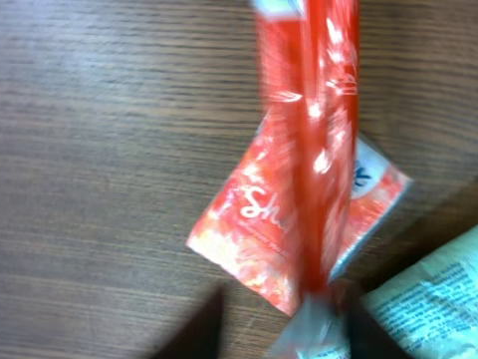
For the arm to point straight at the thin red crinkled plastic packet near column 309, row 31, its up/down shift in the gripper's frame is 2.8 in up.
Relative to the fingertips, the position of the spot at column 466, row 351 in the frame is lower.
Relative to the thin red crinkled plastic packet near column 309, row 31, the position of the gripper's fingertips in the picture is lower.
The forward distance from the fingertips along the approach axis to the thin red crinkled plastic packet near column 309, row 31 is 0.8 in.
